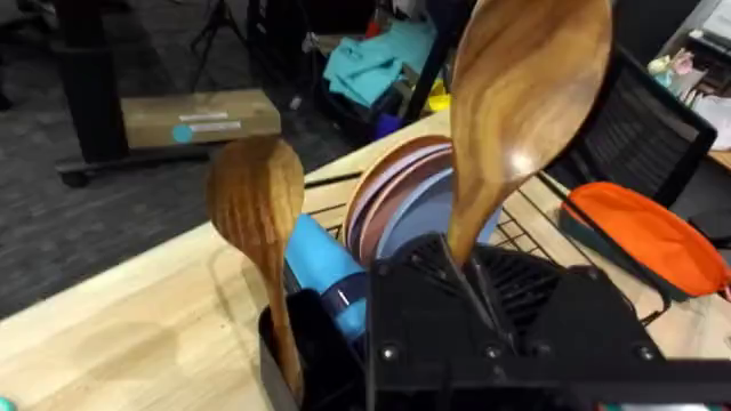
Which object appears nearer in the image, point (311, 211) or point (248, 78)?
point (311, 211)

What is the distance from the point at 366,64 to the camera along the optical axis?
6.192 feet

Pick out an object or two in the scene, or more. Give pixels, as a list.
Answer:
- brown wooden spoon [528, 103]

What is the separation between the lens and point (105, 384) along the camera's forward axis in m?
0.357

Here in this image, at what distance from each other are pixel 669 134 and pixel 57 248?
6.230ft

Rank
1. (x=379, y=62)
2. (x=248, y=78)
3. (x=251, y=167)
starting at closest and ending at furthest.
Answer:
(x=251, y=167)
(x=379, y=62)
(x=248, y=78)

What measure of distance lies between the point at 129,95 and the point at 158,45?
48.9cm

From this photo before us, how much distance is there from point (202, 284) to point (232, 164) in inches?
8.80

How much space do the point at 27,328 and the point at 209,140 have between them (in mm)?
1512

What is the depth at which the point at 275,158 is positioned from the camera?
0.276 metres

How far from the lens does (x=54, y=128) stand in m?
1.653

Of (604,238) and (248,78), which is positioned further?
(248,78)

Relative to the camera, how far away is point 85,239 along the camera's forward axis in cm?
136.4

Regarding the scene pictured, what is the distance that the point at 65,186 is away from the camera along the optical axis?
1.482m

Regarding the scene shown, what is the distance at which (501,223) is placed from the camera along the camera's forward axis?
24.77 inches

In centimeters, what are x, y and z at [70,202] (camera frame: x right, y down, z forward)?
(-101.3, -2.5, 144.3)

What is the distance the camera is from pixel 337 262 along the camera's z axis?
395mm

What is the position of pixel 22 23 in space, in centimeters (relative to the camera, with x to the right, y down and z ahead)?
(-159.5, -87.5, 195.2)
